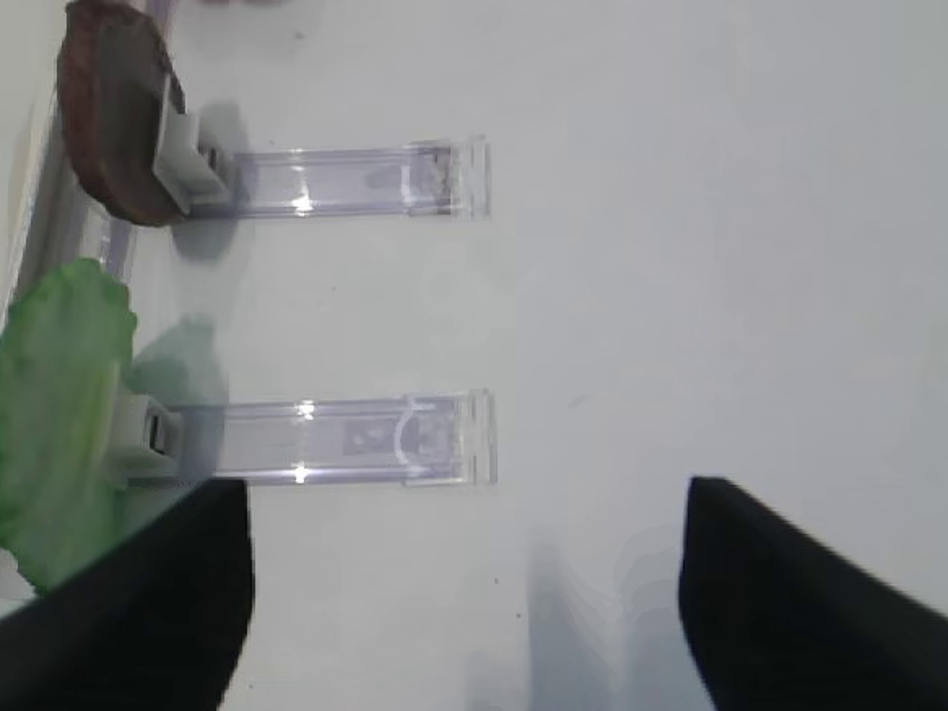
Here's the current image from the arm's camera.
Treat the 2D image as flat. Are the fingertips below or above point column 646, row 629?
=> Above.
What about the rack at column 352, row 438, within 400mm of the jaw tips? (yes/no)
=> Yes.
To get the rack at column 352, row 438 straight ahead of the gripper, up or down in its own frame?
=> Down.
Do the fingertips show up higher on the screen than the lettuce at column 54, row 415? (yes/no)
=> No.
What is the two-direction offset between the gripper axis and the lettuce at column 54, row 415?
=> 0.131m to the left, 0.041m down.
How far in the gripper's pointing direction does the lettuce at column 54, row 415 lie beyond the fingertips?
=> 0.129m.
